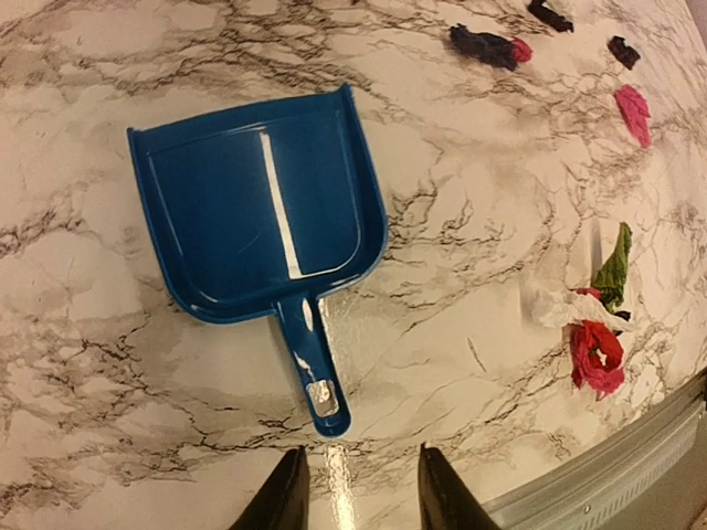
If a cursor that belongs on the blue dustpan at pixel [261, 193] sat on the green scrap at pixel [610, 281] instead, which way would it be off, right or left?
Right
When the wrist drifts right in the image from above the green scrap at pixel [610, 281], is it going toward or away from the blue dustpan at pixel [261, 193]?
Away from
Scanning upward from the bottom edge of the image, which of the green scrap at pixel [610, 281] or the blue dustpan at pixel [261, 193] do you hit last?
The blue dustpan
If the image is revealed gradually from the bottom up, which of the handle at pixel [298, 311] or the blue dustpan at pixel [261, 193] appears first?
The handle
